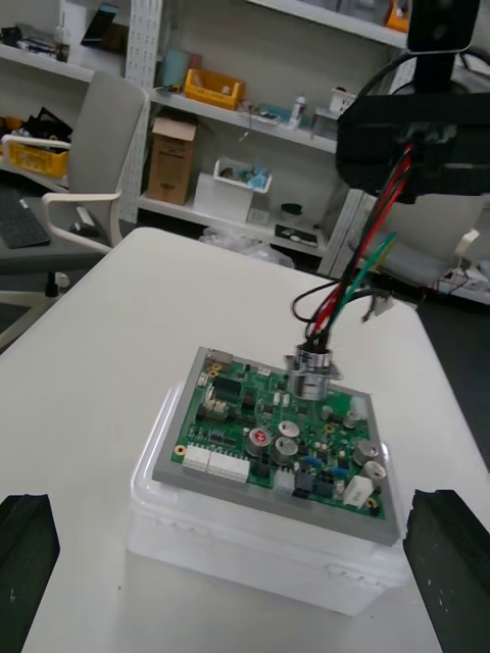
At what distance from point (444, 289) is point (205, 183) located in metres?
1.805

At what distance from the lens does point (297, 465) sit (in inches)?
12.95

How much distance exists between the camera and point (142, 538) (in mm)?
356

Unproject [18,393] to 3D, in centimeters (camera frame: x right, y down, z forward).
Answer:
(-28.0, 8.6, 50.1)

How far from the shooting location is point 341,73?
8.219ft

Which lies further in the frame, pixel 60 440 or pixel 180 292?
pixel 180 292

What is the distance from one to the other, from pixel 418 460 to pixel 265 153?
99.24 inches

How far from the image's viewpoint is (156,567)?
0.377 m

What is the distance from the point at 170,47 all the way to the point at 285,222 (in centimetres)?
133.6

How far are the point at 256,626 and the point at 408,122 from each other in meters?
0.434

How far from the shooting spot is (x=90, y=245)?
1.274m

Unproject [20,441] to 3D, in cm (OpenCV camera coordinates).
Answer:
(-24.9, 13.2, 44.8)

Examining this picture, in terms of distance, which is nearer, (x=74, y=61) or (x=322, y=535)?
(x=322, y=535)

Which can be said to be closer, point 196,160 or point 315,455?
point 315,455

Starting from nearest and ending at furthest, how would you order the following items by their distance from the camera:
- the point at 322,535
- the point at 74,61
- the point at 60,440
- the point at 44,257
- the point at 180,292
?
the point at 322,535 < the point at 60,440 < the point at 180,292 < the point at 44,257 < the point at 74,61

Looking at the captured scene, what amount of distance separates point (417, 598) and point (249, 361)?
30.5 cm

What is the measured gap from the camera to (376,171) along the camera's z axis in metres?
0.299

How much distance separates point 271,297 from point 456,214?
1761 millimetres

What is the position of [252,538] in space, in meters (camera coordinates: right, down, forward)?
(0.009, 0.172, 0.320)

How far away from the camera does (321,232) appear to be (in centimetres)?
292.7

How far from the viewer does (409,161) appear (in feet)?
0.905

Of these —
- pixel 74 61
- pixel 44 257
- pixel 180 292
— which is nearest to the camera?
pixel 180 292

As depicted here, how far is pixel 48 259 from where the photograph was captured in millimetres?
1254
